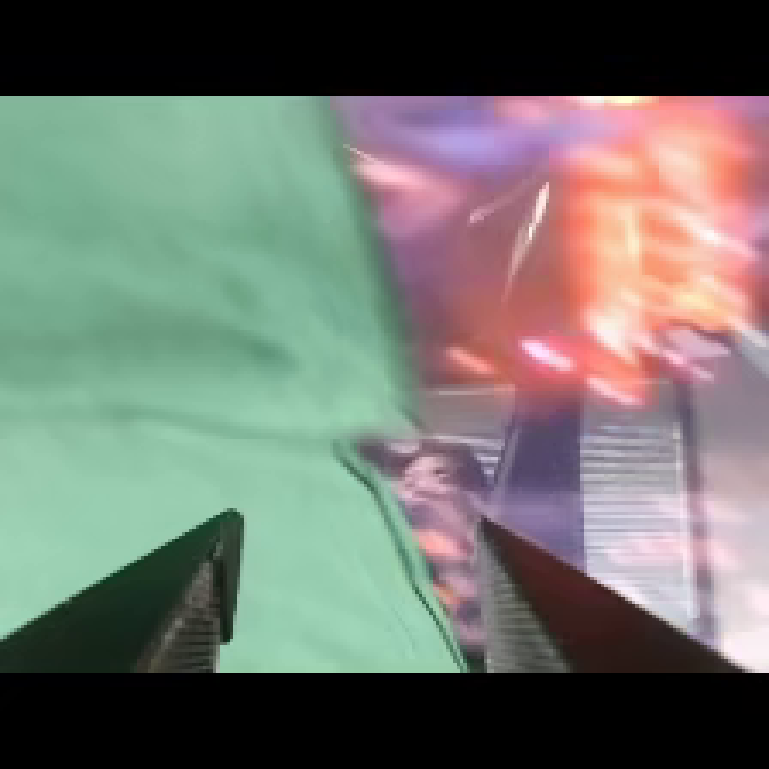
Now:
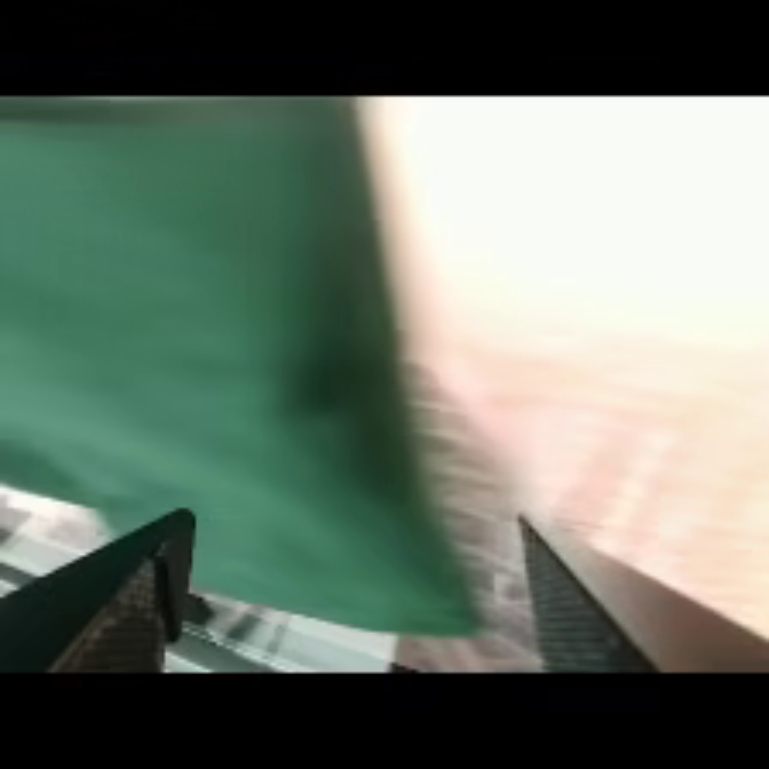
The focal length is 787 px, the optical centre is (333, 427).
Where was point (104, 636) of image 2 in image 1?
on the gripper
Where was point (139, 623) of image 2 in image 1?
on the gripper
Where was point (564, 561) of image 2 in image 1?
on the gripper
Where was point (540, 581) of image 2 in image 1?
on the gripper
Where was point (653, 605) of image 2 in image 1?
on the gripper
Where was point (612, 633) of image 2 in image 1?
on the gripper
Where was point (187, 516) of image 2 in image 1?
on the gripper
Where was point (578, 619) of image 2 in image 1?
on the gripper
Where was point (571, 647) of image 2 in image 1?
on the gripper
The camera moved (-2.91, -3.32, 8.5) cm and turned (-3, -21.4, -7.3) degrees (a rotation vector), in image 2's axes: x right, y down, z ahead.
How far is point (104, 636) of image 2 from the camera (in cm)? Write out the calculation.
Same point in image 1: it moves with the camera, so can't triangulate
Depth ≈ 12.4 cm
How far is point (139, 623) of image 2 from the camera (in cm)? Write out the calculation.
Same point in image 1: it moves with the camera, so can't triangulate
Depth ≈ 13.7 cm
